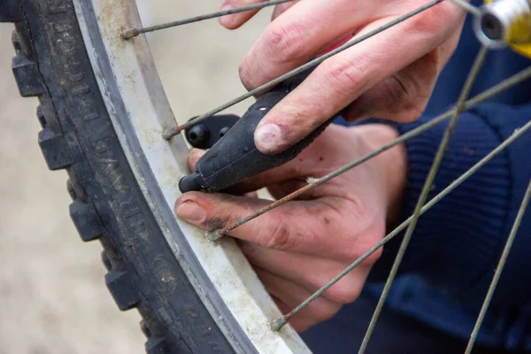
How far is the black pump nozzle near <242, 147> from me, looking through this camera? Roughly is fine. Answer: 45 cm
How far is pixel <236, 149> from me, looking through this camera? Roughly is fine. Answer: 45 cm
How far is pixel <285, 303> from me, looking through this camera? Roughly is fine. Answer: 56 cm
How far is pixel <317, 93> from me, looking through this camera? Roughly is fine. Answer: 44 cm
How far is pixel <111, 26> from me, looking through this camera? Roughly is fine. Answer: 47 cm
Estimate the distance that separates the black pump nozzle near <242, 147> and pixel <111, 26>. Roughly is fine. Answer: 8 cm
